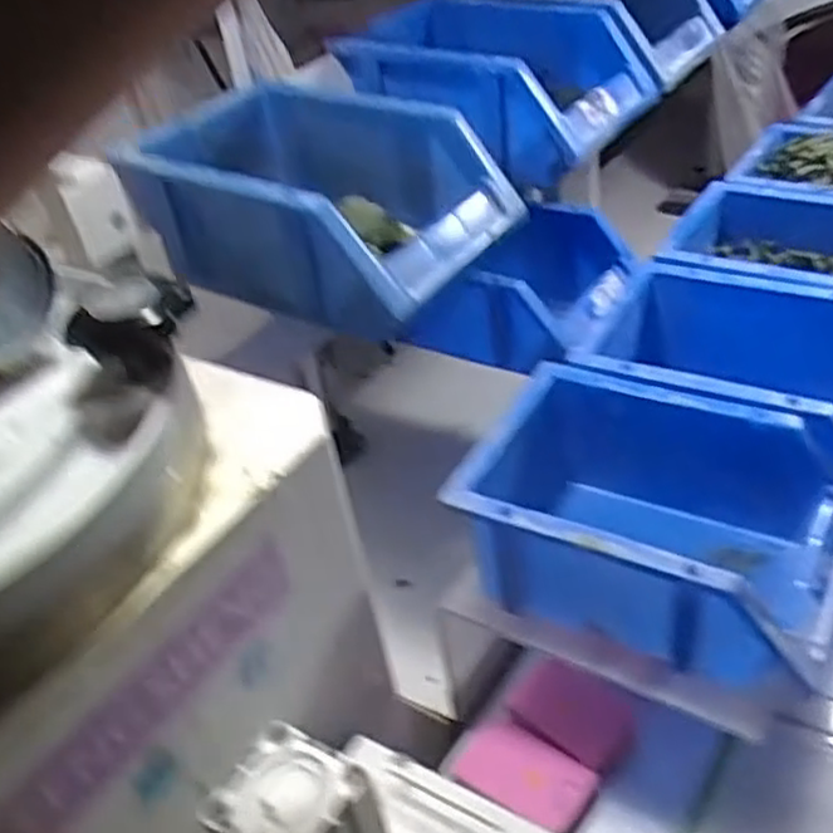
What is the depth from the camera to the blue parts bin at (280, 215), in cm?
47.2
